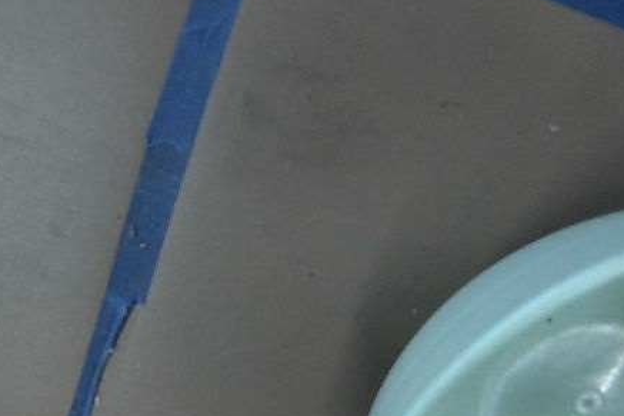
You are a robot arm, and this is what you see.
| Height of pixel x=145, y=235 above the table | 0.0 inches. |
